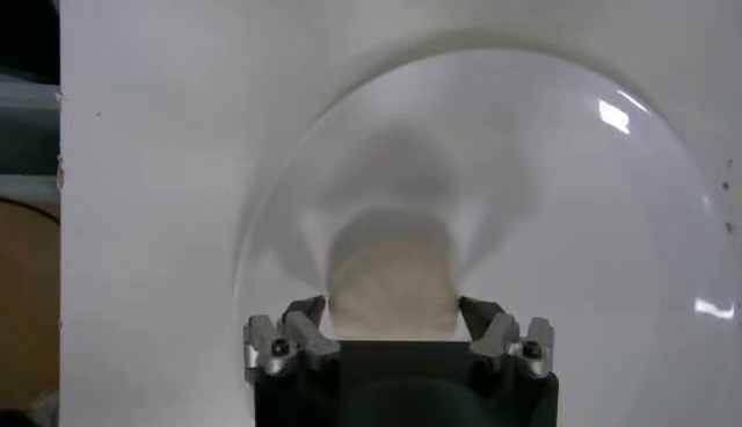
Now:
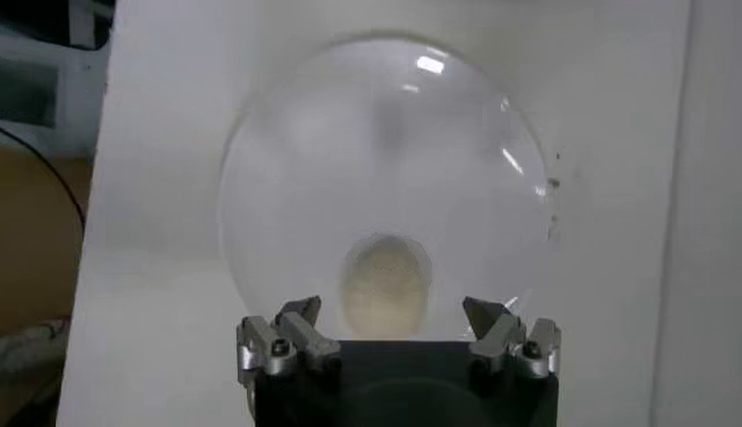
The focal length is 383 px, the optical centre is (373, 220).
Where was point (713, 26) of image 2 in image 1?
out of view
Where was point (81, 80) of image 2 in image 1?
hidden
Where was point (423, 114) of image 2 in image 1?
[523, 150]
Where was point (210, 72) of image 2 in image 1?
[205, 130]
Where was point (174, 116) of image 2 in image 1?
[162, 202]
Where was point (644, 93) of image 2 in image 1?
out of view
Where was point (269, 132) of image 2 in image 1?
[299, 211]
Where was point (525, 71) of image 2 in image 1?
[664, 59]
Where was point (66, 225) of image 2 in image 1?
hidden
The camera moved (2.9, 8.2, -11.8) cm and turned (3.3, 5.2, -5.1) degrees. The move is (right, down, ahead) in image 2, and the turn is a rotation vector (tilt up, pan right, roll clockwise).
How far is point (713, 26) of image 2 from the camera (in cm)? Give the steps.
Same point in image 1: out of view, so can't triangulate
Estimated depth ~ 42.7 cm
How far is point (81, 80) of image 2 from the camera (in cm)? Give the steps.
Same point in image 1: hidden, so can't triangulate
Estimated depth ~ 82.0 cm
